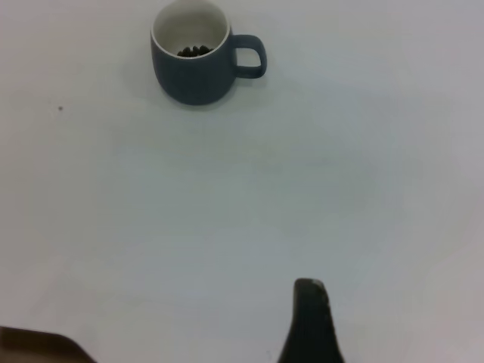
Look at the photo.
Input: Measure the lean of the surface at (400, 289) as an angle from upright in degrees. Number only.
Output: 90
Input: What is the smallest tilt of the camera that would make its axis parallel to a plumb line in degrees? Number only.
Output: 23
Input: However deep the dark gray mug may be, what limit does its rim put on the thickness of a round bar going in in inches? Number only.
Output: 2.9
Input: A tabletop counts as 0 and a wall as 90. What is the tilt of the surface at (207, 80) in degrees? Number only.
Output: 88
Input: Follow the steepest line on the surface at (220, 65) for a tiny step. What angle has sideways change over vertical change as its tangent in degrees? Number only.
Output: 3
